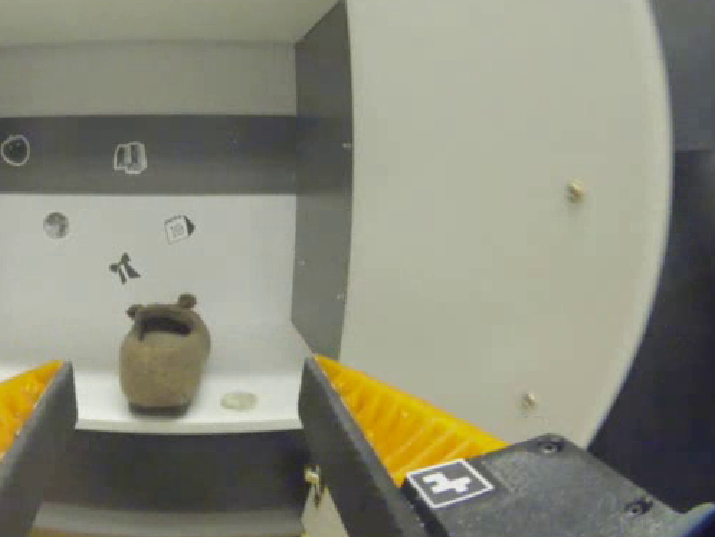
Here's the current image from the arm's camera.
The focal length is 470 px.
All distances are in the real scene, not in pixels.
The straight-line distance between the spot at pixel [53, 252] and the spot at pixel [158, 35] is fifteen inches.
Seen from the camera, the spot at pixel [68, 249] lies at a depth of twenty-one inches.
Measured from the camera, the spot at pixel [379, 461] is four inches away.
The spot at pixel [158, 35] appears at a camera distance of nineteen inches.
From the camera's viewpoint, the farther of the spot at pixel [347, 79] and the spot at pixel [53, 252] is the spot at pixel [53, 252].
